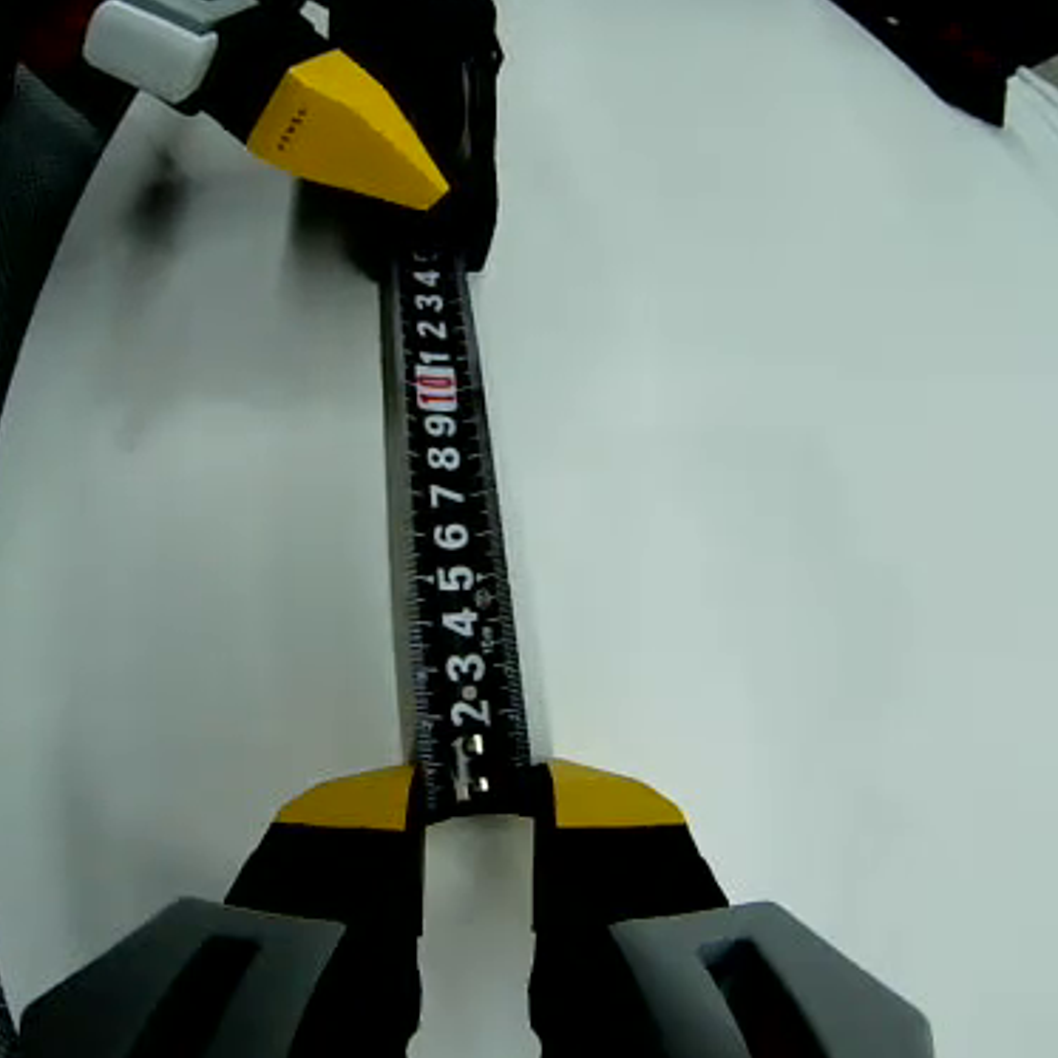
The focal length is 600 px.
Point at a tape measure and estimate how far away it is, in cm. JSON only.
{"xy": [469, 736], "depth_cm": 10.8}
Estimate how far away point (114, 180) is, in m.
0.202
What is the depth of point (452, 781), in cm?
10.4
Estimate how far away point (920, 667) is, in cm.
12.4
